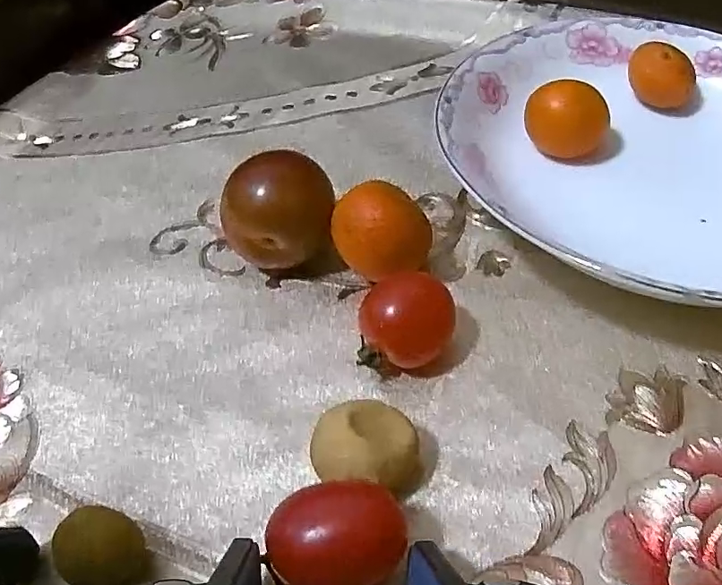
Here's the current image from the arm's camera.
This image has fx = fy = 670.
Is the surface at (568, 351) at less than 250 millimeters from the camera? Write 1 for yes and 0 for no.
1
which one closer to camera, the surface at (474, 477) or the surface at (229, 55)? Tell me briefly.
Should be the surface at (474, 477).
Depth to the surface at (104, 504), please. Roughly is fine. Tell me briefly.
The depth is 182 millimeters.
